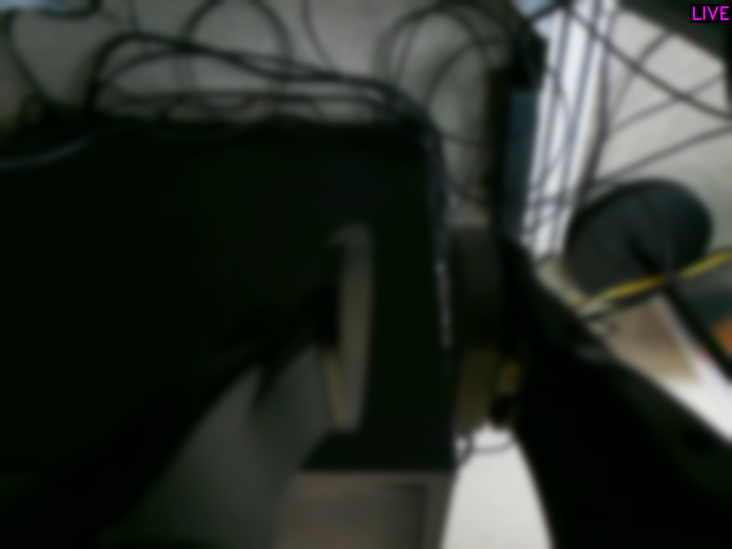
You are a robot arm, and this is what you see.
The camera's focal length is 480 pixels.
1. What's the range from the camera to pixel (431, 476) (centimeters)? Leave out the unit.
23.5
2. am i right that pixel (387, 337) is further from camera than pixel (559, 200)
No
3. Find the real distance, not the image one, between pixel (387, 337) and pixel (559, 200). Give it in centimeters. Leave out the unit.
44.2
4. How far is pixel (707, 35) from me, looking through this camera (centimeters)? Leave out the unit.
22.3
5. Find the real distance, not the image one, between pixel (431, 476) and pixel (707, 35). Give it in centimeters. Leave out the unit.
26.4
